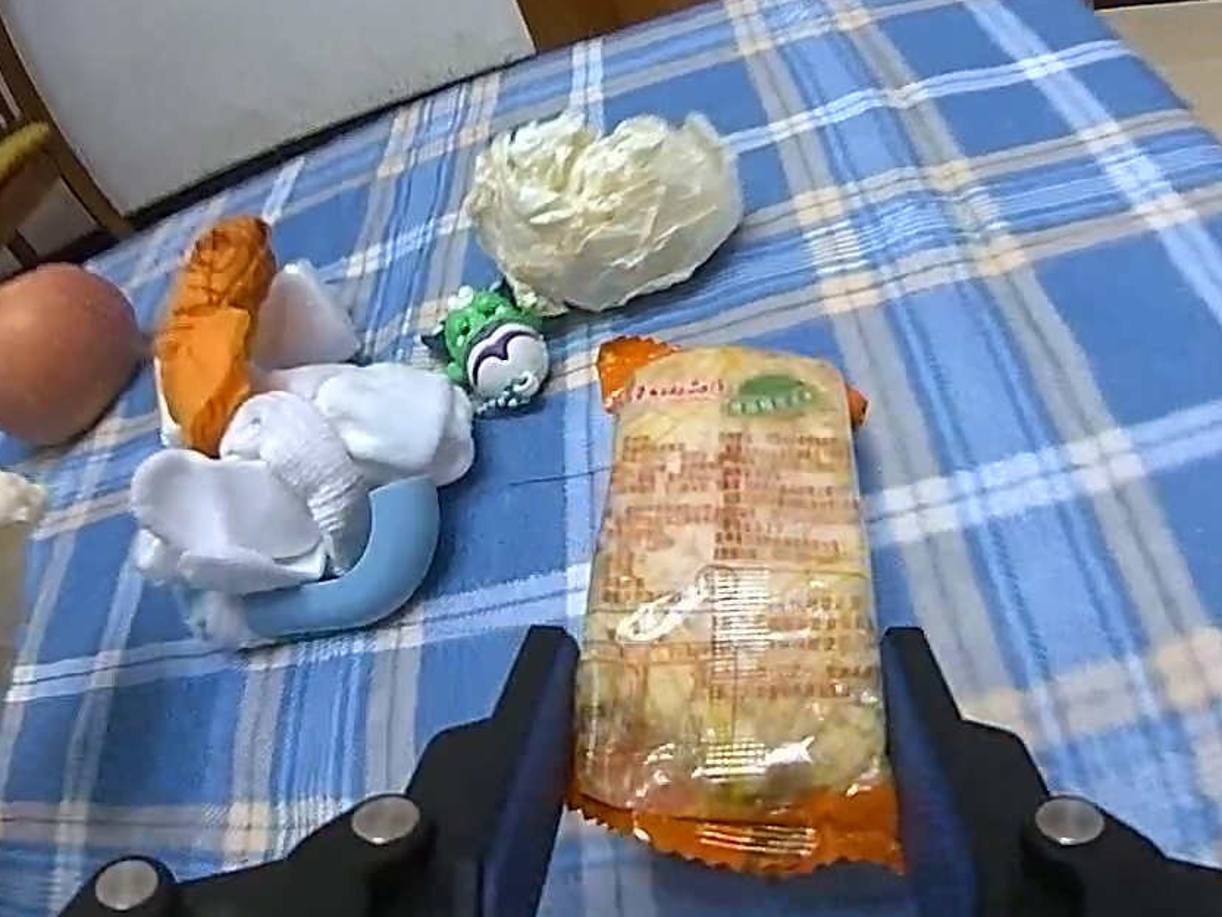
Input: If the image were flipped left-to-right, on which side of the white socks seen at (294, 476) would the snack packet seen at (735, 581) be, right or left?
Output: Left
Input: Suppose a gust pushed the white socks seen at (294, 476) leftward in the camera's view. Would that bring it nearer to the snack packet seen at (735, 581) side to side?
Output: No
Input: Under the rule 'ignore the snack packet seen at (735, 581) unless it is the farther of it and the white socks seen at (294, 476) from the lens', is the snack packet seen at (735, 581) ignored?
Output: Yes
